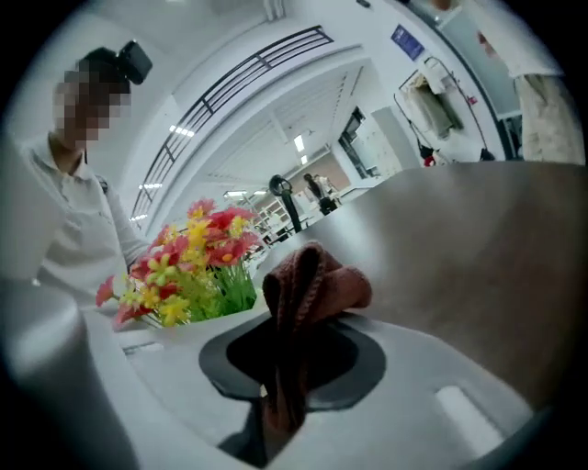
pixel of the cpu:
No cpu in view.
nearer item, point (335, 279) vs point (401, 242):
Point (335, 279).
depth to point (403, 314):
10.6 centimetres.
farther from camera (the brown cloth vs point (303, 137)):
Point (303, 137).
